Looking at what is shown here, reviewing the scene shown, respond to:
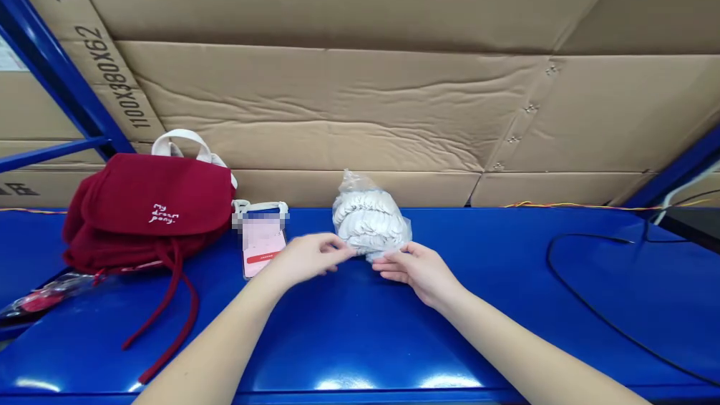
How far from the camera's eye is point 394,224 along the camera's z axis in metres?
0.373

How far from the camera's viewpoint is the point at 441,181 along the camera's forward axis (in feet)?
1.758

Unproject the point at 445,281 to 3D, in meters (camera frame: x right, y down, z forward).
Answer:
(0.103, 0.127, 0.294)

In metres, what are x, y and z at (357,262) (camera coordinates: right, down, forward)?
(-0.006, 0.132, 0.386)

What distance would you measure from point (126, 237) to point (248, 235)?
6.81 inches

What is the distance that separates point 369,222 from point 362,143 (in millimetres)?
216

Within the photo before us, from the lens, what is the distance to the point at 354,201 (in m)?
0.404

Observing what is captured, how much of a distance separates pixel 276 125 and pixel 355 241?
320mm

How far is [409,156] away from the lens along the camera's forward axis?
0.482 m

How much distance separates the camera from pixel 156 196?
32.8cm

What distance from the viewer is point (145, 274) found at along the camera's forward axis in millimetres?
464

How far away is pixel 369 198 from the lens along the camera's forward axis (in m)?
0.407

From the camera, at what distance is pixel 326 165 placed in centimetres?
47.2

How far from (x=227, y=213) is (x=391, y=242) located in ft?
0.938

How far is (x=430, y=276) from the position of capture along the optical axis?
11.79 inches

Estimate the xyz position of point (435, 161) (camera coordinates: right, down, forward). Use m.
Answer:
(0.164, -0.118, 0.498)
